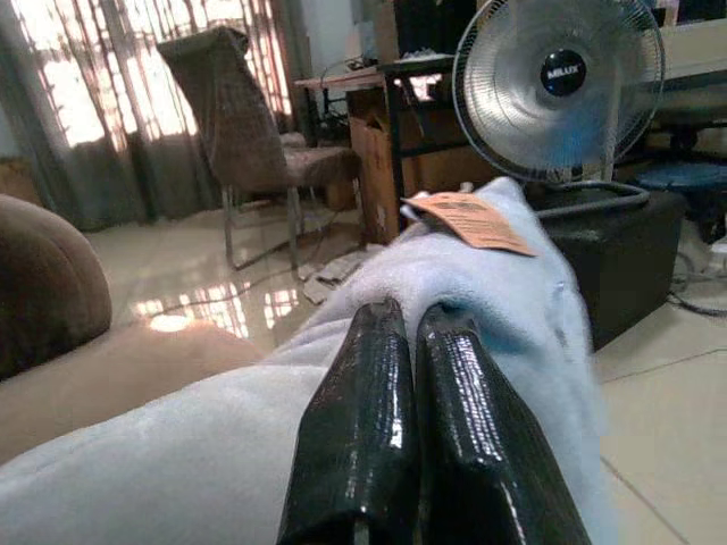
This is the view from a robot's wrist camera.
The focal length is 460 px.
Operator: Range to the spot at column 319, row 417? Tell me briefly.
Robot: The depth is 6.4 centimetres.
Operator: How far away does the spot at column 107, row 372 sit from the point where this was shot? Tell me briefly.
Robot: It's 56.2 centimetres away.
Operator: Give the depth of the spot at column 395, row 102 relative to the camera. Tell me briefly.
Robot: It's 115.2 centimetres away.
Operator: Estimate the extra distance from the camera to the spot at column 100, row 341 compared with the spot at column 223, row 427. Tell me briefly.
Robot: Something like 52.9 centimetres.
Operator: distance from camera to the spot at column 610, row 158? Tell me briefly.
Robot: It's 104.6 centimetres away.
Operator: Guess how far the spot at column 31, row 210 is from the lens. Tell me briefly.
Robot: Around 68.9 centimetres.
Operator: From the spot at column 319, row 417, how far is the spot at column 31, row 210? Tell me briefly.
Robot: Close to 80.4 centimetres.
